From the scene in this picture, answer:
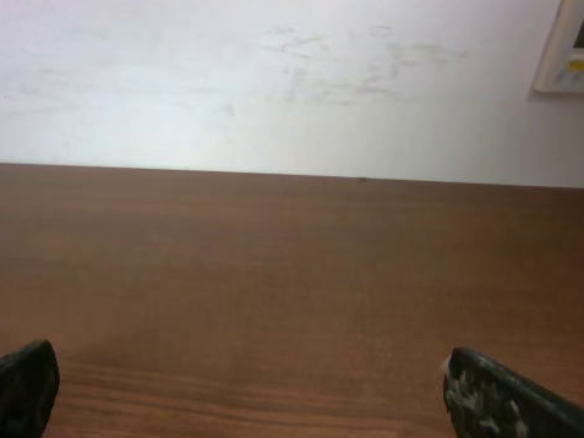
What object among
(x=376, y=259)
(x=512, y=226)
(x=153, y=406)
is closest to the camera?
(x=153, y=406)

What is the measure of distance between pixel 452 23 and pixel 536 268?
321mm

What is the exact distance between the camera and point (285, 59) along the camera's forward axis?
54.7 centimetres

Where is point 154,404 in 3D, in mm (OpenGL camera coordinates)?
(-95, -128, -266)

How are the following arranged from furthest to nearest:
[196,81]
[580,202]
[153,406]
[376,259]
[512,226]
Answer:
[580,202]
[196,81]
[512,226]
[376,259]
[153,406]

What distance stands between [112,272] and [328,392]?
242 millimetres

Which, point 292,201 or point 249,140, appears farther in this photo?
point 249,140

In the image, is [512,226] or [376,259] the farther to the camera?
[512,226]

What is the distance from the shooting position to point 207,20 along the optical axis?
0.520 meters

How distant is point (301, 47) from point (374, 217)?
0.249m

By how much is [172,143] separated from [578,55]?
1.846 ft

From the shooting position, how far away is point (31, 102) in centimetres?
56.8

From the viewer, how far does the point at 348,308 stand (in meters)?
0.367

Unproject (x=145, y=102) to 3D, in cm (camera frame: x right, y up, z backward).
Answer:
(-21.9, 17.4, -57.2)

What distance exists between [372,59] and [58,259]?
46.6cm

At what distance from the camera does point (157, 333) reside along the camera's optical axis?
0.323m

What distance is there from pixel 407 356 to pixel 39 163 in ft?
2.022

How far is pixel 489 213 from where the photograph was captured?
0.551 m

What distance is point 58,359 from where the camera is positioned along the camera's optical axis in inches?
11.43

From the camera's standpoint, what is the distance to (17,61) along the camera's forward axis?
0.540 metres

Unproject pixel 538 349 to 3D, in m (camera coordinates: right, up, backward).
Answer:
(0.199, -0.106, -0.342)

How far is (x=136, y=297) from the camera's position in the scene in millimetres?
358
